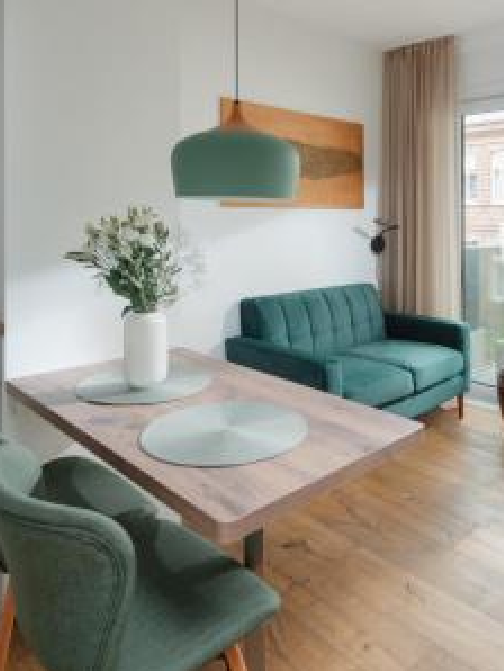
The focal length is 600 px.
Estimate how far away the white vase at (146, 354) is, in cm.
193.2
